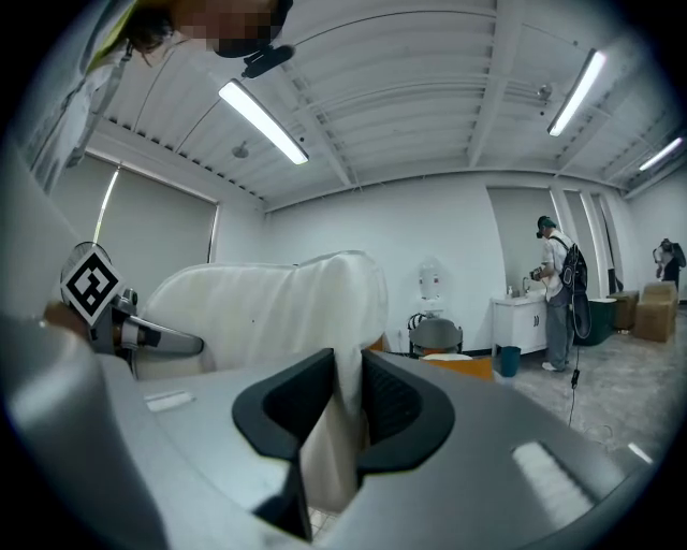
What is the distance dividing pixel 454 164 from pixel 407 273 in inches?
77.26

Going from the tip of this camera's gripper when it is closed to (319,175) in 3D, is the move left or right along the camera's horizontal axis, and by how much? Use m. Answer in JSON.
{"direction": "left", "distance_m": 0.449}

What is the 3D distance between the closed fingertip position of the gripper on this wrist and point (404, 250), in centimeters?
251.8

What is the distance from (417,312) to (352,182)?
7.856 ft

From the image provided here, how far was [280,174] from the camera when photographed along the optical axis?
2.54m

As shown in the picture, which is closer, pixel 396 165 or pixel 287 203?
pixel 396 165

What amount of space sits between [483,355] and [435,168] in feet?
9.83

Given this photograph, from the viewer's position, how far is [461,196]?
2.15 m

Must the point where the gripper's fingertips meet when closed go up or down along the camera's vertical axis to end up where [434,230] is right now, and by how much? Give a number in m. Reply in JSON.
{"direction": "up", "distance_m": 0.651}

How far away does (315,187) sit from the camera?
294.5 cm

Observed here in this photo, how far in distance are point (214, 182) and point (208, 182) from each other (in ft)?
0.35

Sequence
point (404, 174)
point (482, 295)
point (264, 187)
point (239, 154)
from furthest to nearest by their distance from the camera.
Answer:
point (264, 187) > point (404, 174) > point (482, 295) > point (239, 154)

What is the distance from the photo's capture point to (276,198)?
3308 mm

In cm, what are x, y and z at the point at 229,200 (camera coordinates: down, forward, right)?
(-132.0, 258.5, -221.3)

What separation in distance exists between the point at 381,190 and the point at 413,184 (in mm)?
568

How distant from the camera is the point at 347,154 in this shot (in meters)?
2.17

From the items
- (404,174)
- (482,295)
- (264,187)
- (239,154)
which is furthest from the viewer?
(264,187)

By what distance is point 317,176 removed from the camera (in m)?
2.71

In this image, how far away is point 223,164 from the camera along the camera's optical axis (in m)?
2.04

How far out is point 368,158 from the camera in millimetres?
2262

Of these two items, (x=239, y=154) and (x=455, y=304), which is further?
(x=455, y=304)

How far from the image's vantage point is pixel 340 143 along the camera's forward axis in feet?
6.44

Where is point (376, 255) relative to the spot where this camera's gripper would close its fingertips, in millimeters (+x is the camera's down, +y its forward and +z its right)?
(-279, 2468, 519)

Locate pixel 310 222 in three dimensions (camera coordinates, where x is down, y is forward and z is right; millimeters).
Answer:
(-915, 3097, -668)

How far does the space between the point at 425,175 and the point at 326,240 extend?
2097 mm

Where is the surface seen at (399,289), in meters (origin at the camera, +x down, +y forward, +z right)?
(0.311, 2.378, 0.842)

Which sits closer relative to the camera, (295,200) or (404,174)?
(404,174)
